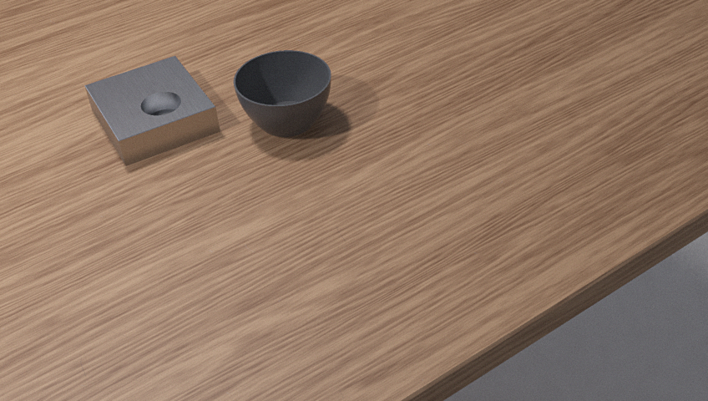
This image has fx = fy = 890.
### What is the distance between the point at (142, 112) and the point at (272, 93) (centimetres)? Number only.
12.2

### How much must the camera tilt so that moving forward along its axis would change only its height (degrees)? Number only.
48

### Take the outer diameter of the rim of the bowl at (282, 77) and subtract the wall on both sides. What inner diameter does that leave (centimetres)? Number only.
8.3

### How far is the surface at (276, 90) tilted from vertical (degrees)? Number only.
29

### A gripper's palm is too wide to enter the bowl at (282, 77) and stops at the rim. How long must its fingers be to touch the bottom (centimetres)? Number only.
4.5

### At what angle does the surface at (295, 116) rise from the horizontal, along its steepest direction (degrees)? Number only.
77

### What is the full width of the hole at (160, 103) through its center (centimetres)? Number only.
3.6

